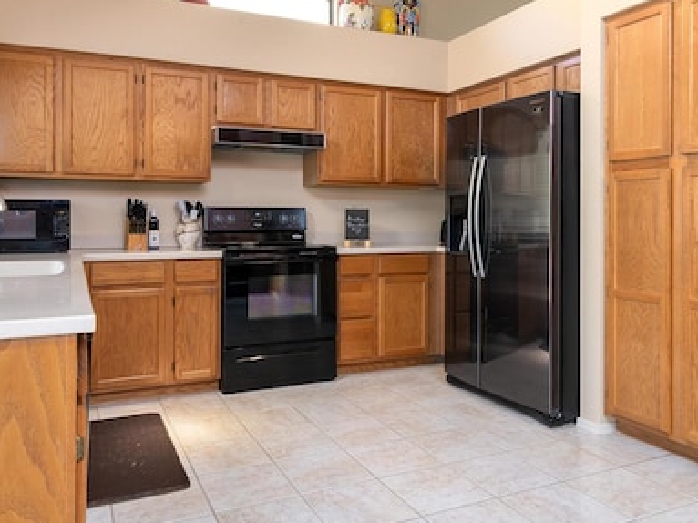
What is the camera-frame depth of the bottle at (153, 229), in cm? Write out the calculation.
Edges: (152, 207), (152, 250)
True size across the view ≈ 29.0 cm
Size in the image = 250 − 207 = 43 px
Focal length ≈ 580 px
Depth = focal length × true size / size in the image = 580 × 29.0 / 43 = 391.2 cm
